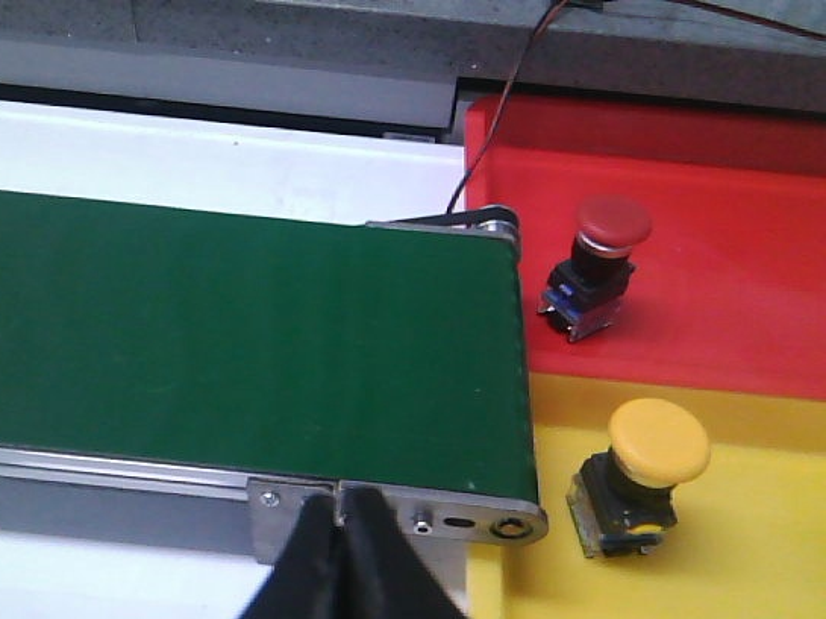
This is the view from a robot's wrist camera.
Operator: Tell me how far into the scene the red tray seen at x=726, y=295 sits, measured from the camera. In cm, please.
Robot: approx. 44.6 cm
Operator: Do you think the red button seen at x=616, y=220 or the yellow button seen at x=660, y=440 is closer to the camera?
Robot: the yellow button
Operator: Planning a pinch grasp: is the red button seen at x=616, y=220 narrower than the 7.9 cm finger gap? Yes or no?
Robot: yes
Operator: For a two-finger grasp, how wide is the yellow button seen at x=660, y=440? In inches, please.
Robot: approx. 1.4 in
